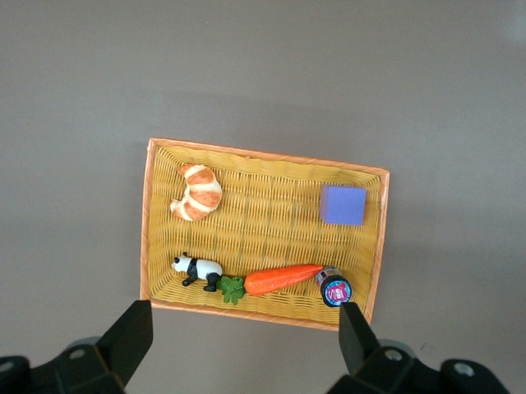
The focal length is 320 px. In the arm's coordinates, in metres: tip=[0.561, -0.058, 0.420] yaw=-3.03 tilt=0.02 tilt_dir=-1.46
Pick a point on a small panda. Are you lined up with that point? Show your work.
Small panda: at (205, 270)
Spot straight below the gripper: (260, 218)
Gap right in the image ≈ -0.097 m
Gap up in the image ≈ -0.087 m
Image right, in the arm's axes = (cos(yaw), sin(yaw)) = (cos(-3.03), sin(-3.03)) = (-0.994, -0.111)
Image up, in the arm's axes = (-sin(yaw), cos(yaw)) = (0.111, -0.994)
Move = gap right · image right + gap up · image up = -0.097 · (-0.994, -0.111) + (-0.087) · (0.111, -0.994) = (0.087, 0.097) m
New position = tip + move = (0.561, -0.058) + (0.087, 0.097) = (0.648, 0.039) m
Distance to move = √(0.087² + 0.097²) = 0.130 m
Lined up (within 0.02 m)? 0.130 ≥ 0.02, so no
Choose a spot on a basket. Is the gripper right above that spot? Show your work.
Basket: at (265, 225)
Spot straight below the gripper: (260, 218)
Gap right in the image ≈ 0.010 m
Gap up in the image ≈ -0.012 m
Image right, in the arm's axes = (cos(yaw), sin(yaw)) = (cos(-3.03), sin(-3.03)) = (-0.994, -0.111)
Image up, in the arm's axes = (-sin(yaw), cos(yaw)) = (0.111, -0.994)
Move = gap right · image right + gap up · image up = 0.010 · (-0.994, -0.111) + (-0.012) · (0.111, -0.994) = (-0.011, 0.011) m
New position = tip + move = (0.561, -0.058) + (-0.011, 0.011) = (0.550, -0.047) m
Distance to move = √((-0.011)² + 0.011²) = 0.016 m
Lined up (within 0.02 m)? 0.016 < 0.02, so yes
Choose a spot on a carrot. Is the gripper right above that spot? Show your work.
Carrot: at (260, 282)
Spot straight below the gripper: (260, 218)
Gap right in the image ≈ -0.001 m
Gap up in the image ≈ -0.110 m
Image right, in the arm's axes = (cos(yaw), sin(yaw)) = (cos(-3.03), sin(-3.03)) = (-0.994, -0.111)
Image up, in the arm's axes = (-sin(yaw), cos(yaw)) = (0.111, -0.994)
Move = gap right · image right + gap up · image up = -0.001 · (-0.994, -0.111) + (-0.110) · (0.111, -0.994) = (-0.011, 0.109) m
New position = tip + move = (0.561, -0.058) + (-0.011, 0.109) = (0.550, 0.051) m
Distance to move = √((-0.011)² + 0.109²) = 0.110 m
Lined up (within 0.02 m)? 0.110 ≥ 0.02, so no
